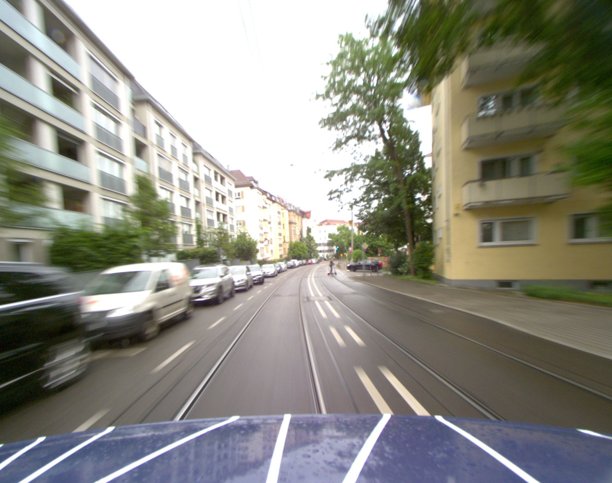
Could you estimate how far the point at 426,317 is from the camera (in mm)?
9129

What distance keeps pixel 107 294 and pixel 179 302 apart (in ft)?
5.88

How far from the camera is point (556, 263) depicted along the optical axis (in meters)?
14.0

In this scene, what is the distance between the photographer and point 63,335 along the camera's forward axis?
12.3 ft

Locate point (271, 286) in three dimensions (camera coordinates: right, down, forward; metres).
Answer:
(-2.63, 3.34, 21.18)

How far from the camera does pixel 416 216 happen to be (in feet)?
92.8

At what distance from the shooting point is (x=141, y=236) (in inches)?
512

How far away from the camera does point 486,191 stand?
45.3 feet

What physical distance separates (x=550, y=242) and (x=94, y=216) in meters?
23.4

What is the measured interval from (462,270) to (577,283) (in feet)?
14.6

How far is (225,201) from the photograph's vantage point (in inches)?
1798

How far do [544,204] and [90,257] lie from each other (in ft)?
64.1

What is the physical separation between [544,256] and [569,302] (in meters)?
5.07

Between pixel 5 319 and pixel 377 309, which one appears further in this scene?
pixel 377 309

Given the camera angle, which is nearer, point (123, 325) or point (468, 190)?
point (123, 325)

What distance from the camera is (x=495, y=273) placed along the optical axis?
14.7 meters

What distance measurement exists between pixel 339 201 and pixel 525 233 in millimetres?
12095

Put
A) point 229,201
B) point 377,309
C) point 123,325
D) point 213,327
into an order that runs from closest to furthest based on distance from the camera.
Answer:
point 123,325 → point 213,327 → point 377,309 → point 229,201

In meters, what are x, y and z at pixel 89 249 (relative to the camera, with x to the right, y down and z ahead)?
(-9.41, 0.35, 12.19)

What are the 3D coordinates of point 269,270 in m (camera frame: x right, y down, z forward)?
(-4.24, 3.33, 32.52)

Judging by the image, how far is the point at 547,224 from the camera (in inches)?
557

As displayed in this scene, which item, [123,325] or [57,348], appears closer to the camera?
[57,348]

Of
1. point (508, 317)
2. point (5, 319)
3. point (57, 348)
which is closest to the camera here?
point (5, 319)
